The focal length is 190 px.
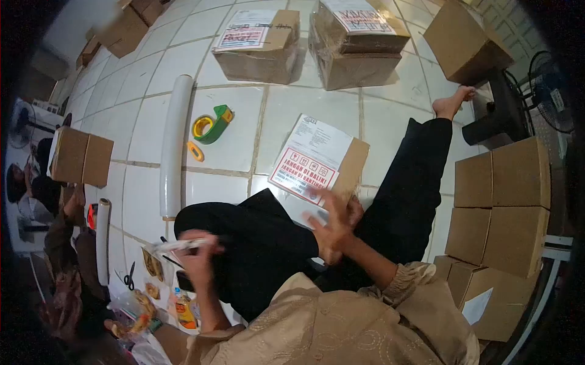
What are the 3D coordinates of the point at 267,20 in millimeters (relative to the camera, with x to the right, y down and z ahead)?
(-79, -499, 417)

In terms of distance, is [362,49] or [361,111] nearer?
[362,49]

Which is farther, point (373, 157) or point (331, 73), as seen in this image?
point (373, 157)

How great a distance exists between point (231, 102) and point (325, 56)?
1.111ft

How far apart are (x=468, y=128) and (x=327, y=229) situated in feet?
2.41

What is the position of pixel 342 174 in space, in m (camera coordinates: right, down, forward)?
(0.120, -0.016, 0.449)

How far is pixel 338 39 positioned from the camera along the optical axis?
0.35 meters

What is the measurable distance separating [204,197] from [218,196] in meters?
0.07

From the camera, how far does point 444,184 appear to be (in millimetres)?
502

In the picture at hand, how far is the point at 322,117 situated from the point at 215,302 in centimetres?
56.7

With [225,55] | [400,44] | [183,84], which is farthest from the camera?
[183,84]

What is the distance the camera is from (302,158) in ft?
1.49

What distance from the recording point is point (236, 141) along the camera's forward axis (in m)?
0.58

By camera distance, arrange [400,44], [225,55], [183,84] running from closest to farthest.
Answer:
[400,44], [225,55], [183,84]

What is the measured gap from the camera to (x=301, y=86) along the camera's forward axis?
22.51 inches

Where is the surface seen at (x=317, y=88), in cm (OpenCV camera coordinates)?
(7.9, -31.1, 56.8)

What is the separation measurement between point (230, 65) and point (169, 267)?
71.9 cm

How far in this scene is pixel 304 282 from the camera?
0.36 metres

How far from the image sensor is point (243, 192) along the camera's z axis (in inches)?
21.29

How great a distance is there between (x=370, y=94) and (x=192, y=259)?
2.236 ft

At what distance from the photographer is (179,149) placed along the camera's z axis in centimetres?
53.6

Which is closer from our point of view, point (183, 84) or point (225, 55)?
point (225, 55)

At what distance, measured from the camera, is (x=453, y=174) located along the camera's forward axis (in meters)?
0.52
